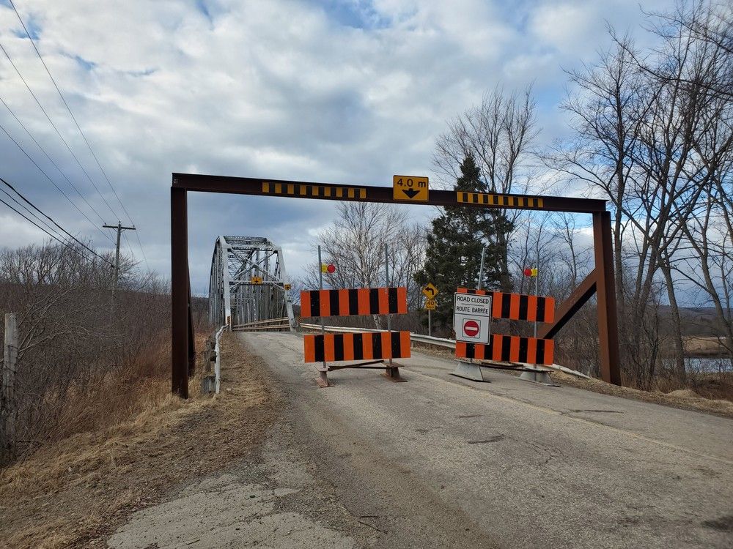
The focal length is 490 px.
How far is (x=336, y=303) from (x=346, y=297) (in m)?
0.25

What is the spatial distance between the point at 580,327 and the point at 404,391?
16.6 meters

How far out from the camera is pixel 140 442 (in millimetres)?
6246

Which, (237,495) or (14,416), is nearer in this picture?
(237,495)

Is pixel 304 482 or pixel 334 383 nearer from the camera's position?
pixel 304 482

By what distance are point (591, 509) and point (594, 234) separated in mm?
9904

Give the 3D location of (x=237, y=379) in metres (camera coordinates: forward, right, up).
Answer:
(11.16, -2.91, -2.38)

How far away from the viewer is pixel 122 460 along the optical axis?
5.57 metres

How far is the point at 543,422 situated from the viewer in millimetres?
6336

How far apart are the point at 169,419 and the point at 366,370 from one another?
17.6 feet

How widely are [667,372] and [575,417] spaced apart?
1243 centimetres

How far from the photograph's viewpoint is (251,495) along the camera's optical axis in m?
4.22

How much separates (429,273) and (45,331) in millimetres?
23832

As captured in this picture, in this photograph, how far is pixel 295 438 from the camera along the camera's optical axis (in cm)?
604

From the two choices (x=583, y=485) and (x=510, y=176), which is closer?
(x=583, y=485)

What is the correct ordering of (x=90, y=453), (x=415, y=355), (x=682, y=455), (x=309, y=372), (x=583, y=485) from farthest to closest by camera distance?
(x=415, y=355) > (x=309, y=372) > (x=90, y=453) > (x=682, y=455) > (x=583, y=485)

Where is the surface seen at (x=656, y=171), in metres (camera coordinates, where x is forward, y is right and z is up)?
(17.17, 10.09, 3.58)

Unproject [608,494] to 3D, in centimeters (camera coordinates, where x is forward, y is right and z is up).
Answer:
(394, 193, -176)

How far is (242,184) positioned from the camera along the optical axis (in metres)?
10.6

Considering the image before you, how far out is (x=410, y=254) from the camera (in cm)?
4256

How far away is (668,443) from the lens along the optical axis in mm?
5391

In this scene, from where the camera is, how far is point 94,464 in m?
5.51

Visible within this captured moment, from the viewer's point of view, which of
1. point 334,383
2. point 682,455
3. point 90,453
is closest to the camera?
point 682,455
